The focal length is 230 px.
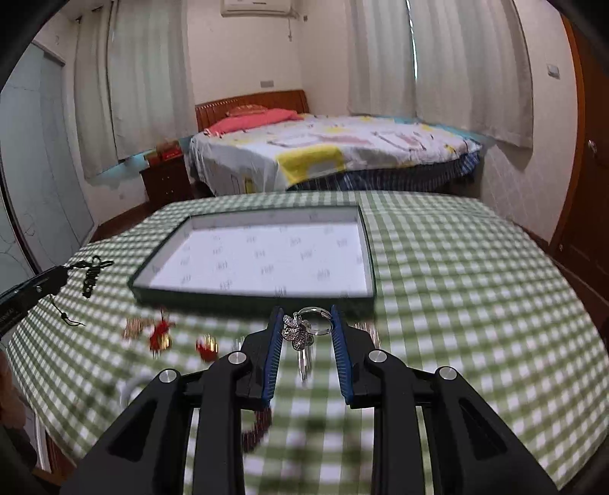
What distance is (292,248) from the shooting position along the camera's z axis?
0.346 metres

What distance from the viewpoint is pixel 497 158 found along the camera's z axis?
1.061m

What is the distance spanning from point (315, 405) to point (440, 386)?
135 millimetres

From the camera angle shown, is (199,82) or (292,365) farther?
(199,82)

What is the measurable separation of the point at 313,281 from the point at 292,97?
2.907 m

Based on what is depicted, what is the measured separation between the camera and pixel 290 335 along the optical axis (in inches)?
5.37

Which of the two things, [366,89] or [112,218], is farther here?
[112,218]

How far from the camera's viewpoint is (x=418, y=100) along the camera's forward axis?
4.397 feet

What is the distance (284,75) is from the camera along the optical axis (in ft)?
7.377

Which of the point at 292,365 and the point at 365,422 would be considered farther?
the point at 292,365

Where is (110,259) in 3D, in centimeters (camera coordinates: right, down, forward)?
(-44.2, 0.8, 38.5)

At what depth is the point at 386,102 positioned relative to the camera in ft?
5.082

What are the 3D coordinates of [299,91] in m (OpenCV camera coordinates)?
(-0.100, -2.056, 2.411)

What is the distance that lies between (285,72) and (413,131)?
83.18 inches

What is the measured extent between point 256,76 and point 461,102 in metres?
2.215

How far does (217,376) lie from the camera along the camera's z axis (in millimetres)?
65

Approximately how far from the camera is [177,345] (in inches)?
8.57
